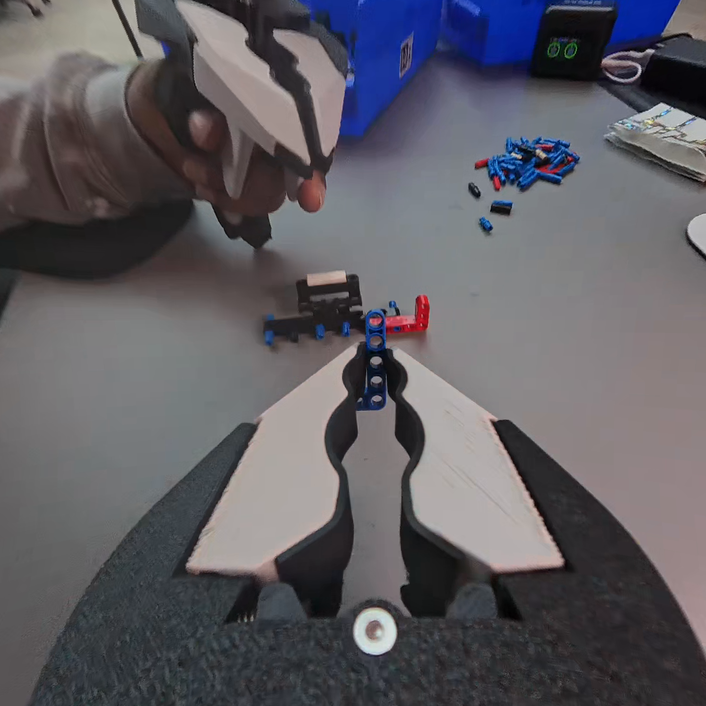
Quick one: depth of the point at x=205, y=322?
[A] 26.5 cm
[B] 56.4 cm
A
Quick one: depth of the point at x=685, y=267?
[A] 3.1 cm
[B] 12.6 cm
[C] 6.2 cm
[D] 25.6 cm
D
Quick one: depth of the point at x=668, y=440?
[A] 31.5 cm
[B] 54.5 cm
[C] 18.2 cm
C
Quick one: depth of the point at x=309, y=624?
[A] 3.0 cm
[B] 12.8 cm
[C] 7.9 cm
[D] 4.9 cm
D
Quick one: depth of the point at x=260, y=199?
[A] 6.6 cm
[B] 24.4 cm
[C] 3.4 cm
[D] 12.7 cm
B
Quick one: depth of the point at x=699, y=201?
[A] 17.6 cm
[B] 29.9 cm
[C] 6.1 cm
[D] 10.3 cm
B
